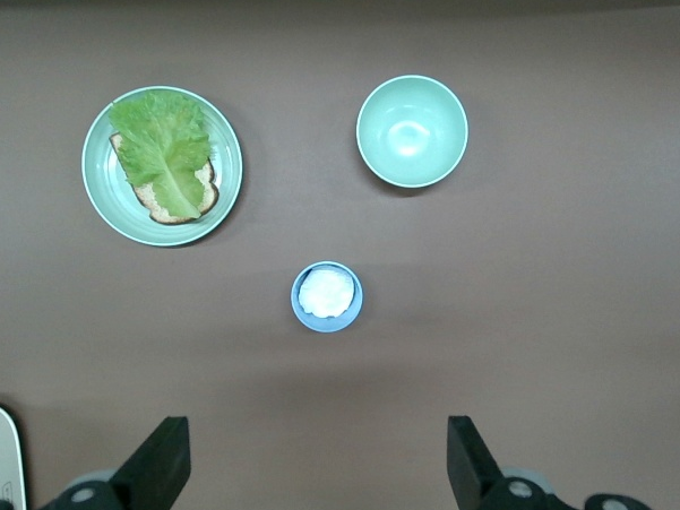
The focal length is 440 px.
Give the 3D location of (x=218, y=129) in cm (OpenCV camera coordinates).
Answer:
(-15.5, -16.1, 56.6)

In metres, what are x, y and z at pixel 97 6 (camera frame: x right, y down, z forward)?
(-0.313, -0.322, 0.571)

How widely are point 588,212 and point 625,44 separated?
229mm

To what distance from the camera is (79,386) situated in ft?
1.934

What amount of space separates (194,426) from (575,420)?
20.76 inches

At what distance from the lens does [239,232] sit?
23.02 inches

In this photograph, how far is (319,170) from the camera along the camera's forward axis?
583mm

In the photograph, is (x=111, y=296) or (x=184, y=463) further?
(x=111, y=296)

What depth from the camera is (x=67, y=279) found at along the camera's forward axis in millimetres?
584

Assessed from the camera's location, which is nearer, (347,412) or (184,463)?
(184,463)

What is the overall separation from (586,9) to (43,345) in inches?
33.61

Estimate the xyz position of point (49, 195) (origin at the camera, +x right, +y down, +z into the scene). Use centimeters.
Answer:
(-38.2, -7.9, 57.9)

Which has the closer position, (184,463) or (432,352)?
(184,463)

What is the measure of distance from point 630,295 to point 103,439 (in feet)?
2.457

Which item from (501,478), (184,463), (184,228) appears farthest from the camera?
(184,228)

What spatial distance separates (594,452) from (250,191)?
599mm

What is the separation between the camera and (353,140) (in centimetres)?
58.2

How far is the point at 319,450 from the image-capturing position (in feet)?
1.957

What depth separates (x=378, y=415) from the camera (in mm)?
596

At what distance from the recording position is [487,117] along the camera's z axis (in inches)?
22.93

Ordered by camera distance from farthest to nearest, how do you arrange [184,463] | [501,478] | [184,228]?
1. [184,228]
2. [184,463]
3. [501,478]

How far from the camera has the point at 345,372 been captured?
593 mm

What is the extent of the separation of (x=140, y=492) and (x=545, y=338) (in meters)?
0.588
